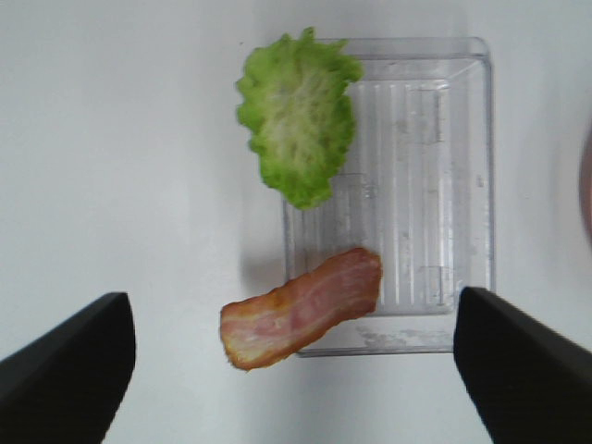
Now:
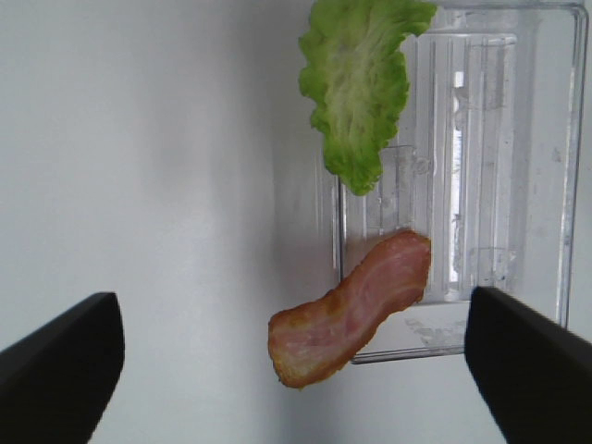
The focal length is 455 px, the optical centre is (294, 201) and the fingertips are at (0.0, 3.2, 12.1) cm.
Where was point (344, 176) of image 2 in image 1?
[280, 190]
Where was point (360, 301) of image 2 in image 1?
[307, 303]
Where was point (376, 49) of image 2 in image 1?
[317, 92]
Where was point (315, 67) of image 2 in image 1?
[253, 104]
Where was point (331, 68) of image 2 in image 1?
[270, 106]
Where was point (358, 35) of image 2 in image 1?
[295, 80]
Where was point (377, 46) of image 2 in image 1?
[319, 90]
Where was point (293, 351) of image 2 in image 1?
[241, 338]
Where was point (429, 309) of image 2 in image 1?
[379, 319]
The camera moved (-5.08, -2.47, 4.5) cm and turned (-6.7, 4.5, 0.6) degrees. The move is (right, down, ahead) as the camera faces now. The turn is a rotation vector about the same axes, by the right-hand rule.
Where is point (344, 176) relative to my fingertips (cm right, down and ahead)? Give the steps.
Same point in image 1: (280, 190)
Lens distortion: small
With the camera's turn undone = (280, 190) rotated by (6.7, -4.5, -0.6) degrees = (243, 136)
Disparity in x = 243 − 344 = -101 px
Pixels from centre = 243 − 294 = -51 px
Depth = (focal length × move right − pixels from centre × move ahead) / disparity = (455 × (-5.08) − (-51) × 4.5) / (-101) = (-2311.4 − (-229.5)) / (-101) = -2081.9 / (-101) = 20.6 cm
Right of the camera = (x − centre x) × depth / focal length = (344 − 294) × 20.6 / 455 = 2.3 cm
Down from the camera = (y − centre y) × depth / focal length = (176 − 201) × 20.6 / 455 = -1.1 cm
Offset = (right, down, depth) − fingertips = (2.3, -1.1, 20.6) − (0.0, 3.2, 12.1) = (2.3, -4.3, 8.5) cm
Between the fingers? no
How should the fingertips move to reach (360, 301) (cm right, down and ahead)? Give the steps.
Same point in image 1: (307, 303)
Lens distortion: small
With the camera's turn undone = (307, 303) rotated by (6.7, -4.5, -0.6) degrees = (272, 248)
Disparity in x = 272 − 360 = -88 px
Pixels from centre = 272 − 294 = -22 px
Depth = (focal length × move right − pixels from centre × move ahead) / disparity = (455 × (-5.08) − (-22) × 4.5) / (-88) = (-2311.4 − (-99)) / (-88) = -2212.4 / (-88) = 25.1 cm
Right of the camera = (x − centre x) × depth / focal length = (360 − 294) × 25.1 / 455 = 3.6 cm
Down from the camera = (y − centre y) × depth / focal length = (301 − 201) × 25.1 / 455 = 5.5 cm
Offset = (right, down, depth) − fingertips = (3.6, 5.5, 25.1) − (0.0, 3.2, 12.1) = (3.6, 2.3, 13.0) cm
Between the fingers? no
